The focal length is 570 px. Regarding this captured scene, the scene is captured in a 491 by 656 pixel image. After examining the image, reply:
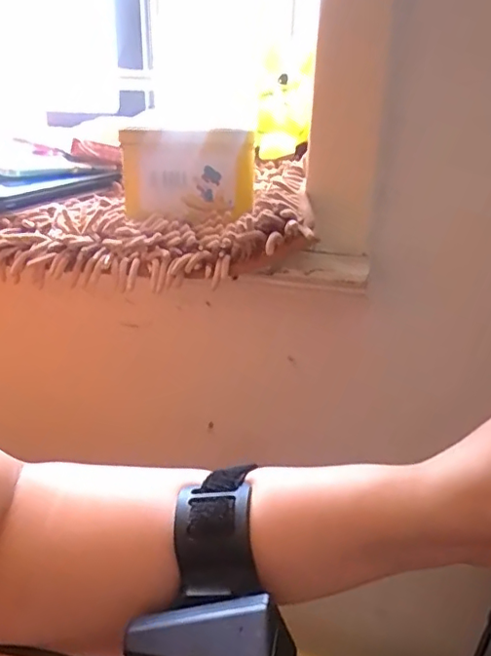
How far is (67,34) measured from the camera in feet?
3.48

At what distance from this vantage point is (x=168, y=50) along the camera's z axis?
1012 millimetres

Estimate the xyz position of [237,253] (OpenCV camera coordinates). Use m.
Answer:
(-0.006, -0.055, 0.419)

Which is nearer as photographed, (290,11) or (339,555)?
(339,555)

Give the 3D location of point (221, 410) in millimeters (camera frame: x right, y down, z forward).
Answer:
(-24, 84, 581)

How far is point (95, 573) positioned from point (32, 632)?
0.131 ft

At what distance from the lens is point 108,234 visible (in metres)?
0.46

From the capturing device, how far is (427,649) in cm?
63.1

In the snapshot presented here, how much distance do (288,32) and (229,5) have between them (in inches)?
5.17

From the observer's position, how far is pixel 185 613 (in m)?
0.25

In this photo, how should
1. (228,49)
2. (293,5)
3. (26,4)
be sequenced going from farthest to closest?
(26,4) → (228,49) → (293,5)

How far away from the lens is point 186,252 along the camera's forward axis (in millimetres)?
427

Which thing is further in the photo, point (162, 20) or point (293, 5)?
point (162, 20)

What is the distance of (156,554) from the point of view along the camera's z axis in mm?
272

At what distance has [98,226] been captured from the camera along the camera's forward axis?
18.46 inches

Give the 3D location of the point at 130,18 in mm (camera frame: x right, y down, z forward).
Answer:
(-207, -555, 1007)

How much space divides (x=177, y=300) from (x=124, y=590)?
30.9 centimetres

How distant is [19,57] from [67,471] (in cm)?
104.1

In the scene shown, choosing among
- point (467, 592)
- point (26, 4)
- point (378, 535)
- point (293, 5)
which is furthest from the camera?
point (26, 4)

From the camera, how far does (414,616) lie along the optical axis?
0.64m

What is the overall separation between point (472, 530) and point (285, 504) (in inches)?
3.16

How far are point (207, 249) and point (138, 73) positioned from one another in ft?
2.49

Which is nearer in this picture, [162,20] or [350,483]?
[350,483]
